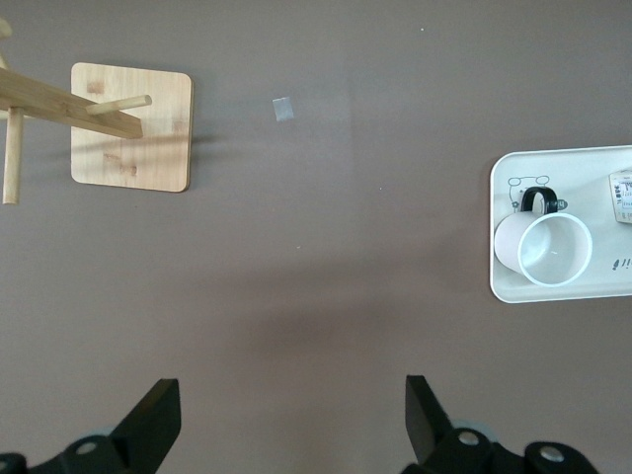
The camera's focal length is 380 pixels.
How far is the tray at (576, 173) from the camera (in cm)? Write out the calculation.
Actual size ≈ 21.9 cm
Opposite edges: (560, 150), (560, 299)
Apparent size = 299 - 150 = 149 px
Depth = focal length × actual size / apparent size = 380 × 21.9 / 149 = 55.9 cm
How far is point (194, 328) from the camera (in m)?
0.571
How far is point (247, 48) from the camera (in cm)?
51.6
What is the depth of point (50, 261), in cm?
55.5
